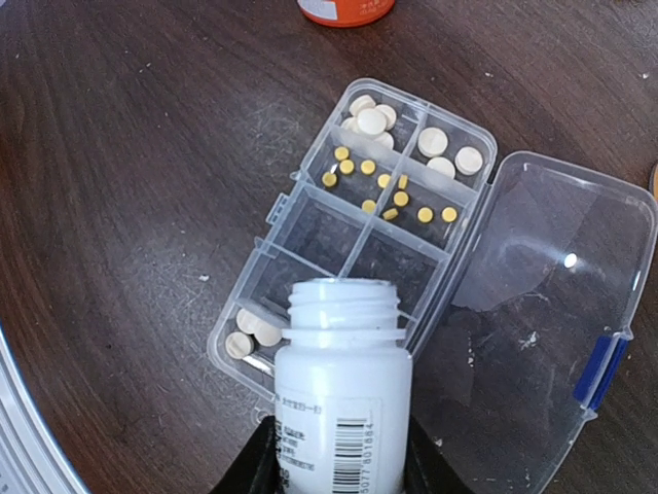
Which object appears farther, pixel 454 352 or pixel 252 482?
pixel 454 352

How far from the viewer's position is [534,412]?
0.12 metres

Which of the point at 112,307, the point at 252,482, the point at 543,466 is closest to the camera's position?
the point at 252,482

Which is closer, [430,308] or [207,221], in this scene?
[430,308]

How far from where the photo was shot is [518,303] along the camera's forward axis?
0.419ft

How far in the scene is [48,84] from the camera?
18.1 centimetres

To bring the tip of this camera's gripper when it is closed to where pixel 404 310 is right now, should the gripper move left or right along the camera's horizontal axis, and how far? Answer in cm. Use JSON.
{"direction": "right", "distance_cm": 2.5}

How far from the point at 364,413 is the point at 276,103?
5.40 inches

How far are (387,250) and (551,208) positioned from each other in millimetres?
76

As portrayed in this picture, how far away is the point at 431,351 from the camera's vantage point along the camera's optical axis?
0.13m

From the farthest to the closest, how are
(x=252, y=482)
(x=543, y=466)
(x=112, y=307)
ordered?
1. (x=112, y=307)
2. (x=543, y=466)
3. (x=252, y=482)

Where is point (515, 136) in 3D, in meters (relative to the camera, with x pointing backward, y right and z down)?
(-0.138, 0.082, -0.049)

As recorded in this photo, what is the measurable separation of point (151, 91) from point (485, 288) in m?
0.20

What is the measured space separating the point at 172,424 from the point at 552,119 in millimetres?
230

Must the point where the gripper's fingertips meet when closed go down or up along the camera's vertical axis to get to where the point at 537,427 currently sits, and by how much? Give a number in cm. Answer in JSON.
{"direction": "down", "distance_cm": 2.4}

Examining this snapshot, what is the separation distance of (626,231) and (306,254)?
151 mm

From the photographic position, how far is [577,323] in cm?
12.3

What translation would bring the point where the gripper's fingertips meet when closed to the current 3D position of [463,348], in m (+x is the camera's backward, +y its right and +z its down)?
(-0.036, 0.050, -0.013)

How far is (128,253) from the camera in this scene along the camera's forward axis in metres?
0.15

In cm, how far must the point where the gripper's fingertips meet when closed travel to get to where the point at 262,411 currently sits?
5.4

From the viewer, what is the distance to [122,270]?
15.0 cm

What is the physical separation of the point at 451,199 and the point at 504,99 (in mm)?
60

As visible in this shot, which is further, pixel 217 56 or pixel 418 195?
pixel 217 56

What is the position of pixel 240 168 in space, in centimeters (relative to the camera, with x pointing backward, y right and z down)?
(-14.9, -4.2, -3.4)

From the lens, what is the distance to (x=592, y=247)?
126 mm

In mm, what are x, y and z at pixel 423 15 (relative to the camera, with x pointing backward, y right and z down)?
(-151, 47, -119)

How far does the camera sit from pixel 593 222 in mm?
128
